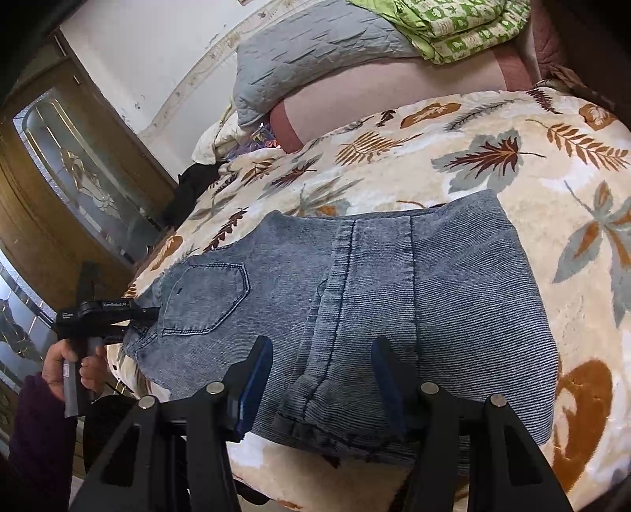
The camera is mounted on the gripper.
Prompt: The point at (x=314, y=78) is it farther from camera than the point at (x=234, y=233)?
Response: yes

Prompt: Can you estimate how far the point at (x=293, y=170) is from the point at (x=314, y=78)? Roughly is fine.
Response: approx. 328 millimetres

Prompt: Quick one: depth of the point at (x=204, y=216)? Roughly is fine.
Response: approx. 597 millimetres

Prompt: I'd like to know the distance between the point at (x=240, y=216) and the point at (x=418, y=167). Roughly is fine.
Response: approx. 348 millimetres

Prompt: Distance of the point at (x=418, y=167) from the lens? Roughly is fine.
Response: approx. 269 millimetres

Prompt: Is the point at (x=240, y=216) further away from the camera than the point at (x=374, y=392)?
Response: yes

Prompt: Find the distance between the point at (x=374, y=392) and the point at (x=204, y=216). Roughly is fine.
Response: approx. 636 millimetres

